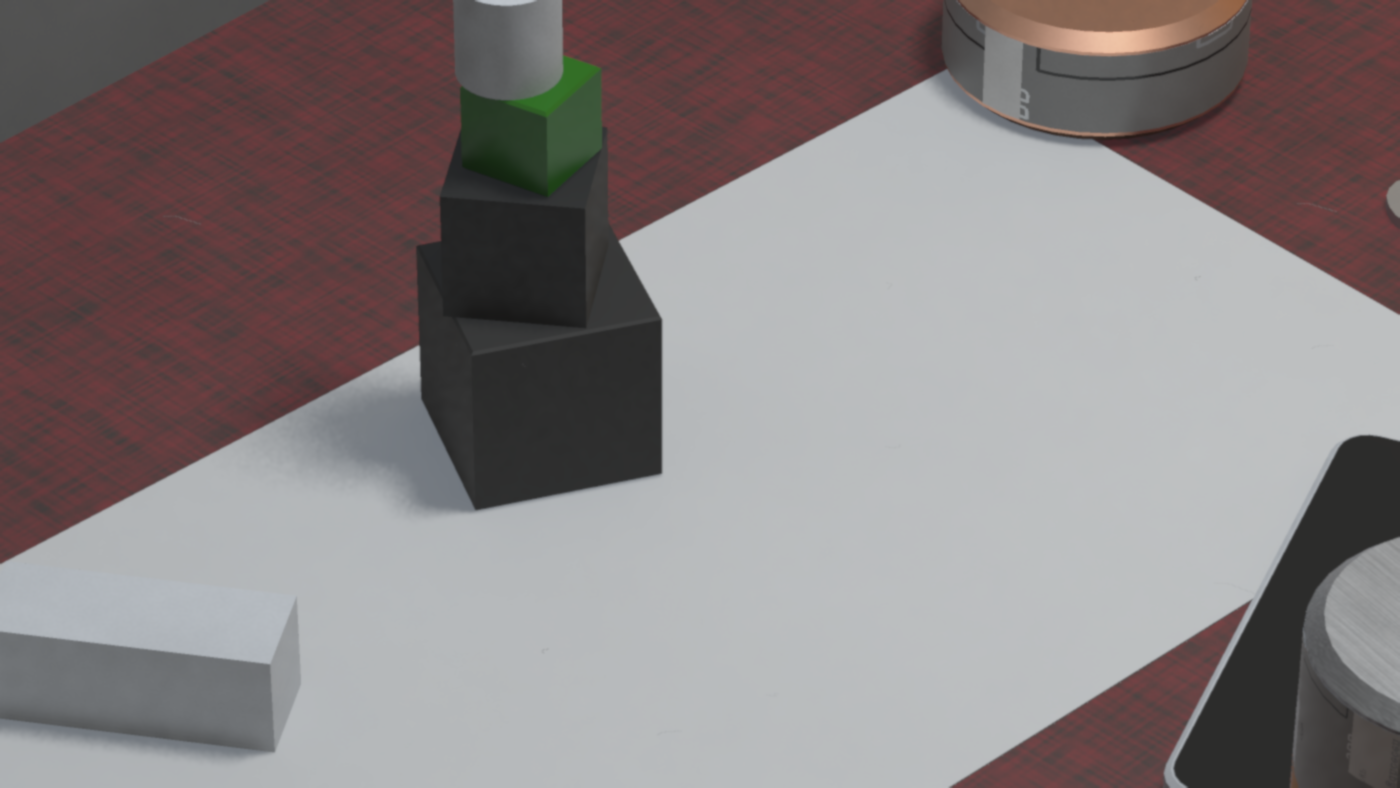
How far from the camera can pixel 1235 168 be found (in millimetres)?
1536

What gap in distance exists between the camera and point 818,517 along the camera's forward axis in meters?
1.411

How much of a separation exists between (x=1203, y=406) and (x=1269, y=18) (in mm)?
187

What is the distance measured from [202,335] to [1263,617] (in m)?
0.294

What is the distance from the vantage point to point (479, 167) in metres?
1.379

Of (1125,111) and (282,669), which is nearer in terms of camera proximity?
(282,669)

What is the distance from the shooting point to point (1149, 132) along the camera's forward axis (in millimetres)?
1543

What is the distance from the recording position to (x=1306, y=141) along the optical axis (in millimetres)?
1547

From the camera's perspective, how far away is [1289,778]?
131.8cm

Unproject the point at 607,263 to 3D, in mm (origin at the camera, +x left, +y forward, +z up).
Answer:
(23, 1413, 33)

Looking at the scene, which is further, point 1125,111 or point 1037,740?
point 1125,111

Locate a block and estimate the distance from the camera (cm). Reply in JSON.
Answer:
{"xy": [545, 390], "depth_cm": 139.7}

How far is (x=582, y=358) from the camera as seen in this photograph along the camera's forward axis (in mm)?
1395

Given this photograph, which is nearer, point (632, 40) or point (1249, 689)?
point (1249, 689)

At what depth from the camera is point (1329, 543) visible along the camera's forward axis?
54.71 inches

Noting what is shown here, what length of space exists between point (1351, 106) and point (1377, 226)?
58 mm

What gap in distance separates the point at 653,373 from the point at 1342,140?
0.801ft

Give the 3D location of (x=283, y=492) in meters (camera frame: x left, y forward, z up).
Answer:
(0.104, 1.418, -0.025)
